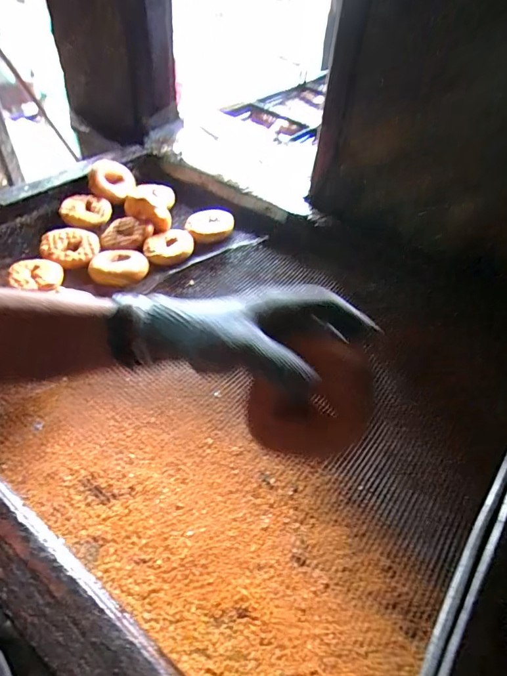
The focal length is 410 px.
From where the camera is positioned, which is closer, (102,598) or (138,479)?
(102,598)

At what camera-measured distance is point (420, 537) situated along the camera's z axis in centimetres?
64.2

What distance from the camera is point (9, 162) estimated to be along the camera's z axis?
7.051 ft

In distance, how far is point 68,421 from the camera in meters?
0.69

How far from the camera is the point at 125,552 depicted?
1.769 ft

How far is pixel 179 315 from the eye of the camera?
318mm

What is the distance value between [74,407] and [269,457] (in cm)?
34.6

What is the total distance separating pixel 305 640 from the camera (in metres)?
0.51

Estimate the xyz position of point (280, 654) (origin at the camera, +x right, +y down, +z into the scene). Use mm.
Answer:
(32, 375, 490)

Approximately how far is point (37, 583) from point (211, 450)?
0.36m

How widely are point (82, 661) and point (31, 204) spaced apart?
85.4cm

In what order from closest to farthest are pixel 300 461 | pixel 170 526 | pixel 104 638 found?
pixel 104 638
pixel 170 526
pixel 300 461

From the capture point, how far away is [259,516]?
25.15 inches

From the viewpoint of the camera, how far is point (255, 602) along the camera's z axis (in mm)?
533

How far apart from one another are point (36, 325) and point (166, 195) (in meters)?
0.77

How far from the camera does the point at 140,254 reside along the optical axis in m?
0.84

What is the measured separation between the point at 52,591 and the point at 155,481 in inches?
10.61

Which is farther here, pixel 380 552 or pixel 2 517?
pixel 380 552

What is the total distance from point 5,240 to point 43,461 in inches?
19.62

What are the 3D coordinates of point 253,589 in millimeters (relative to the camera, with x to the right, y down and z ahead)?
(0, 333, 547)

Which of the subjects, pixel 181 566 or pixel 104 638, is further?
pixel 181 566

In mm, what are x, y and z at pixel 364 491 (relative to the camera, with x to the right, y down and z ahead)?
(188, 259, 699)

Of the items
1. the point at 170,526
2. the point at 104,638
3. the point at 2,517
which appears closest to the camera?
the point at 104,638
